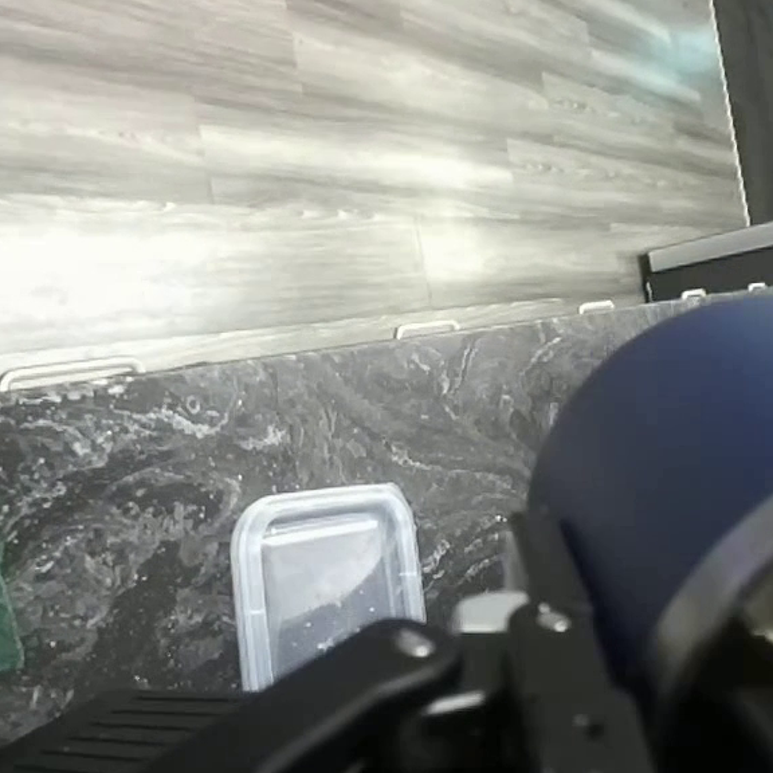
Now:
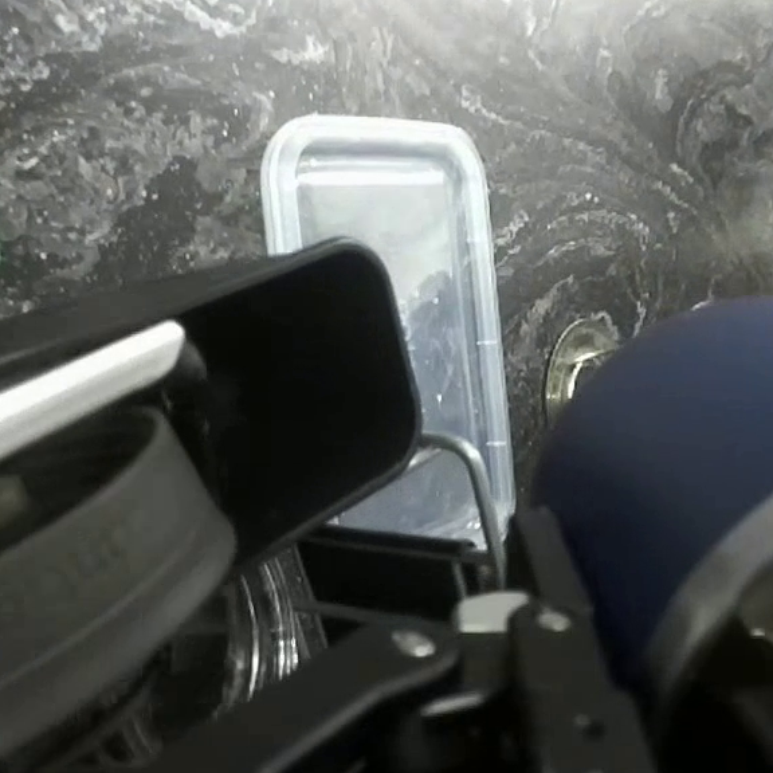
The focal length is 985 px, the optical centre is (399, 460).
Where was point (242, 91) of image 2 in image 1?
[216, 479]
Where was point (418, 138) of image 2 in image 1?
[359, 498]
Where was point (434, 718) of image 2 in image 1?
on the gripper
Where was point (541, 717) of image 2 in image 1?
on the gripper
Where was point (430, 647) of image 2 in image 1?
on the gripper
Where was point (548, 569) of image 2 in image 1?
on the gripper
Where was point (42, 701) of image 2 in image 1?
out of view
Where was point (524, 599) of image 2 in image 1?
on the gripper
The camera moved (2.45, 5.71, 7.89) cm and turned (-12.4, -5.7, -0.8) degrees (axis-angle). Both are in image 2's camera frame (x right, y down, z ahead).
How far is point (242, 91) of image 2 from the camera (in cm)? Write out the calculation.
Match in image 1: (216, 479)
Lens distortion: small
Corrected for the turn = (216, 479) rotated by (12.4, 5.7, 0.8) degrees = (315, 262)
Parallax in y = 262 - 91 = 171 px
Pixels from centre = 262 - 460 = -198 px
Depth = (focal length · move down - pixels from centre · move ahead) / parallax = (985 · 5.71 - (-198) · 7.89) / 171 = (5624.35 - (-1562.22)) / 171 = 7186.57 / 171 = 42.0 cm
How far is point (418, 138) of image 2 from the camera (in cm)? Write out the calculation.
Match in image 1: (359, 498)
Lens distortion: small
Corrected for the turn = (359, 498) rotated by (12.4, 5.7, 0.8) degrees = (459, 283)
Parallax in y = 283 - 138 = 145 px
Pixels from centre = 283 - 460 = -177 px
Depth = (focal length · move down - pixels from centre · move ahead) / parallax = (985 · 5.71 - (-177) · 7.89) / 145 = (5624.35 - (-1396.53)) / 145 = 7020.88 / 145 = 48.4 cm
